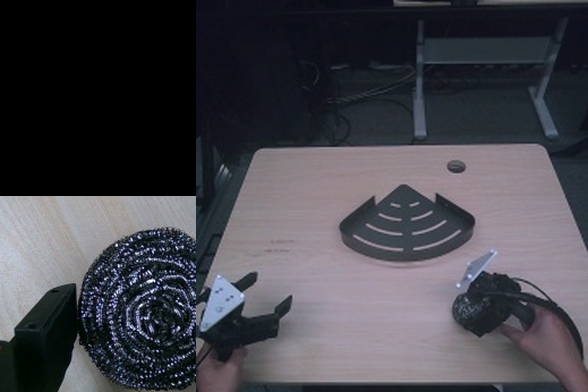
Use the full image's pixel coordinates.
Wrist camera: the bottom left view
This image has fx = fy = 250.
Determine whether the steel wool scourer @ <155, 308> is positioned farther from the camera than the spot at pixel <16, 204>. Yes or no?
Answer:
No
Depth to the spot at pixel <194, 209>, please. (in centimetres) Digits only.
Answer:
11.9
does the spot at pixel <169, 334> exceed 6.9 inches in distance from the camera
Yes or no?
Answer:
No
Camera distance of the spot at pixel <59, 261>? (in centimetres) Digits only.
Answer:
12.5
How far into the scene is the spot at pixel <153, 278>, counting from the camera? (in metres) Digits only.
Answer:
0.073
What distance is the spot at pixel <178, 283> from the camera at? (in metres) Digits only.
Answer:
0.070
